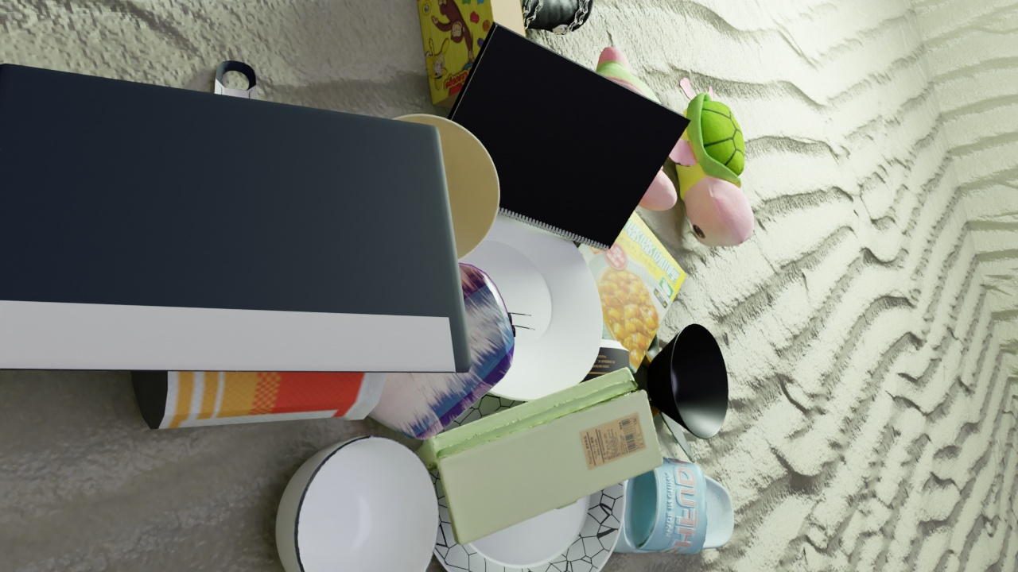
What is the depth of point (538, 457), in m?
0.547
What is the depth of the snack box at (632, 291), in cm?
78.7
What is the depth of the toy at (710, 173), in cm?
94.1
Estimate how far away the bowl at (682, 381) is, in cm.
80.2
